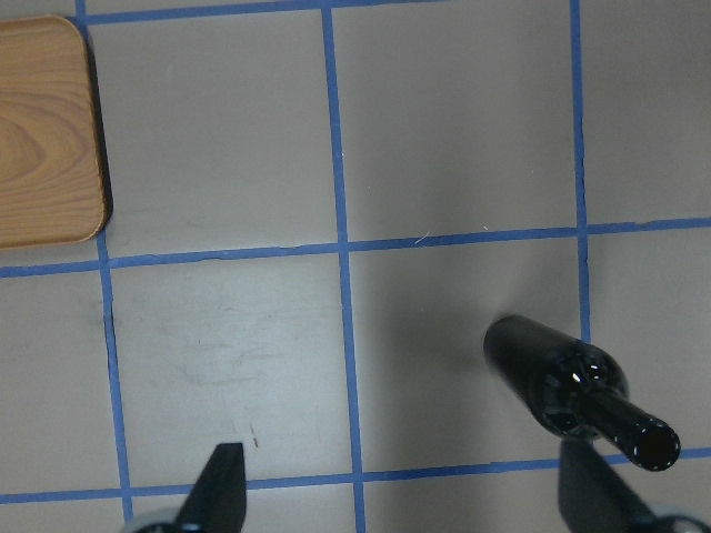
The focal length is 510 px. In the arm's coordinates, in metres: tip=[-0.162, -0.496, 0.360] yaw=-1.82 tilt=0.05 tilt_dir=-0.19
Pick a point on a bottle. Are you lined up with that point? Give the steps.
Bottle: pixel (569, 382)
Going straight down, the gripper lands at: (372, 306)
Error right in the image ≈ 0.131 m
Error up in the image ≈ -0.032 m
Image right, in the arm's axes = (cos(yaw), sin(yaw)) = (cos(-1.82), sin(-1.82)) = (-0.247, -0.969)
Image up, in the arm's axes = (-sin(yaw), cos(yaw)) = (0.969, -0.247)
Move = error right * image right + error up * image up = 0.131 * (-0.247, -0.969) + (-0.032) * (0.969, -0.247) = (-0.063, -0.119) m
New position = tip + move = (-0.162, -0.496) + (-0.063, -0.119) = (-0.225, -0.615) m
Distance to move = sqrt((-0.063)^2 + (-0.119)^2) = 0.135 m
Lined up (within 0.02 m)? 0.135 >= 0.02, so no
